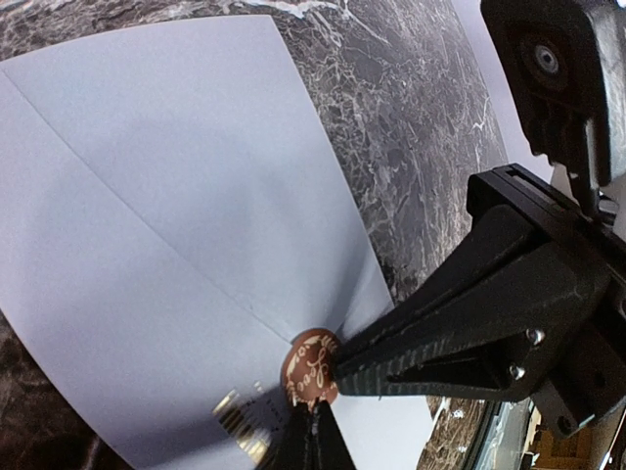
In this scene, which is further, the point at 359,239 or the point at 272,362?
the point at 359,239

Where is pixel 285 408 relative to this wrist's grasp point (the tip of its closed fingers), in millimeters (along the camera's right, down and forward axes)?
(-8, -2, 1)

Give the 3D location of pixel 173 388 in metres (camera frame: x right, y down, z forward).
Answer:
(-0.031, 0.036, 0.070)

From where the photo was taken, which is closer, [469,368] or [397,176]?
[469,368]

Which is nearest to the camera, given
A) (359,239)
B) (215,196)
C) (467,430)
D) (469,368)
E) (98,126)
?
(98,126)

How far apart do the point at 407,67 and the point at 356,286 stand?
15.4cm

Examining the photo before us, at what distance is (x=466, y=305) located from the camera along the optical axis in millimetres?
85

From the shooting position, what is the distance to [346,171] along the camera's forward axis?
12.8 centimetres

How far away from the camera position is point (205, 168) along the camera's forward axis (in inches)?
3.29

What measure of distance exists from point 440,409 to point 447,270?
5.31 inches

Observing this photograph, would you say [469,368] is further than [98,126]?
Yes

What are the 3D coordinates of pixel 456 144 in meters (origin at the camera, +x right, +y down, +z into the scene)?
(0.121, -0.073, 0.243)

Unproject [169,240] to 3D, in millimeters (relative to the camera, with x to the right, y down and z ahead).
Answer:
(-32, 1, 75)

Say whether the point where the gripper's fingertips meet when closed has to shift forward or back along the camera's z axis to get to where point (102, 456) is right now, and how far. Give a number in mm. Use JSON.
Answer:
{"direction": "back", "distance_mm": 39}

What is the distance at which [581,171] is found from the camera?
2.40 inches

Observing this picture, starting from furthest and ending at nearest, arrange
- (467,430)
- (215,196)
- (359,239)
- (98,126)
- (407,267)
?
(467,430)
(407,267)
(359,239)
(215,196)
(98,126)

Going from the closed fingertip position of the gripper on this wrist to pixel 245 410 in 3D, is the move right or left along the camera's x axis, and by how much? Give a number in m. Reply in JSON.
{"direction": "left", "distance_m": 0.019}

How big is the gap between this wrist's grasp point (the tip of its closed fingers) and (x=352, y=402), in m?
0.030

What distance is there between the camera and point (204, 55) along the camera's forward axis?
8.5cm

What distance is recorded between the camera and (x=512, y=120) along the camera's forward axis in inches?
18.30

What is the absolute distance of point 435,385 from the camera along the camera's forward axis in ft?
0.328

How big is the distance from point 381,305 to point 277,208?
0.217 feet

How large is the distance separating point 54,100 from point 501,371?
156 mm

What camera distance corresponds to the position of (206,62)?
86 millimetres

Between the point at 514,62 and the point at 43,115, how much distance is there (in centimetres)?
11.0

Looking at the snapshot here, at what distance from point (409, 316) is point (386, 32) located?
0.176 metres

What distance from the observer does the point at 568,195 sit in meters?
0.097
